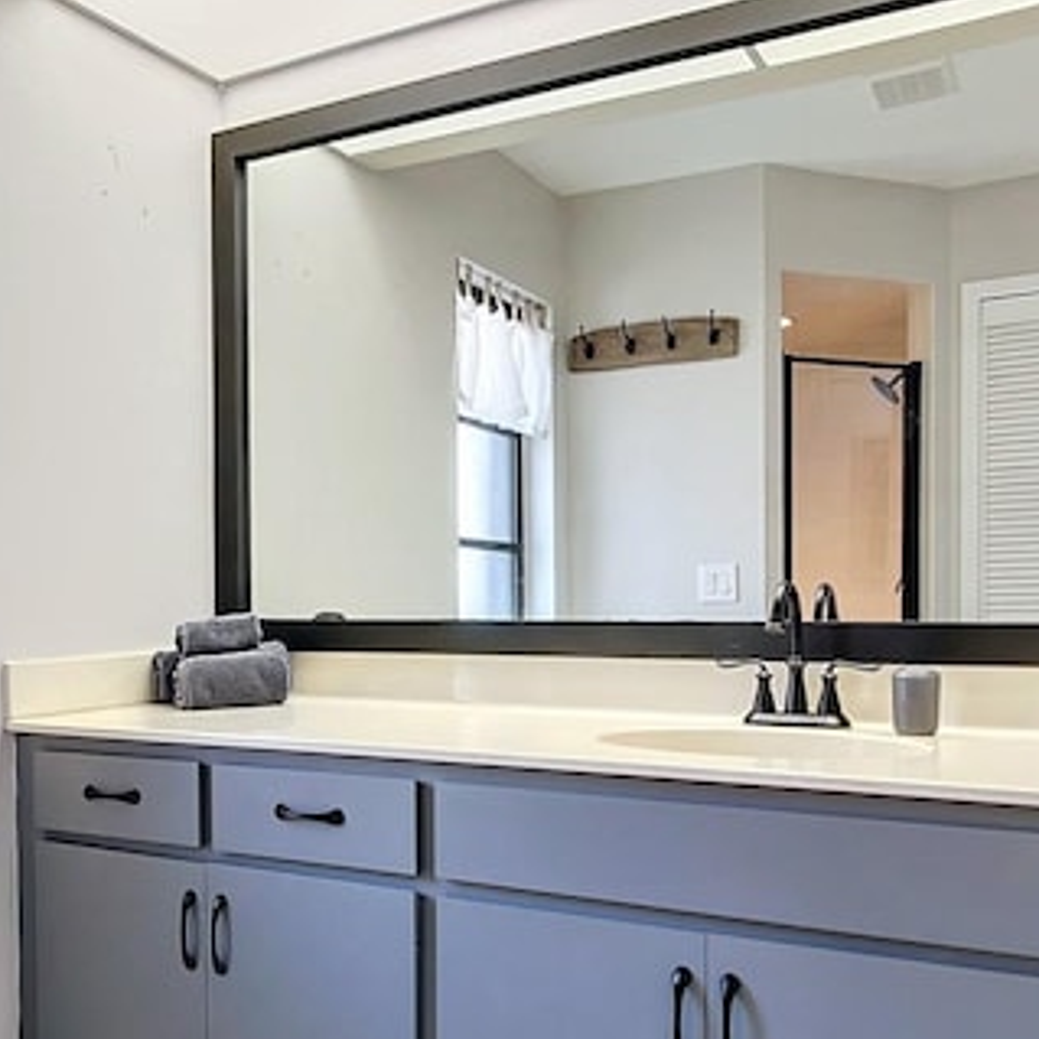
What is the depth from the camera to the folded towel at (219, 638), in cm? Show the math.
Edges: (174, 639), (264, 631)
Actual size across the line of sight ≈ 18.8 cm
Size in the image = sqrt((264 - 174)^2 + (639 - 631)^2) = 90 px
Focal length ≈ 1110 px
Distance = focal length * actual size / size in the image = 1110 * 18.8 / 90 = 231.9 cm
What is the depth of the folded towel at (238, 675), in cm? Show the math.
Edges: (172, 678), (291, 673)
Actual size across the line of sight ≈ 24.1 cm
Size in the image = sqrt((291 - 172)^2 + (678 - 673)^2) = 119 px
Distance = focal length * actual size / size in the image = 1110 * 24.1 / 119 = 224.8 cm
